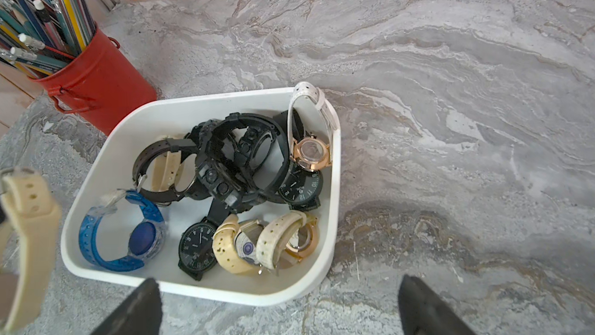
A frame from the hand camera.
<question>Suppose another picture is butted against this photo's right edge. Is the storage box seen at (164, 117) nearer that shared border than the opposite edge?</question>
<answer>no</answer>
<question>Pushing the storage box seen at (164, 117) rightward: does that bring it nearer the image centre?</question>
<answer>yes</answer>
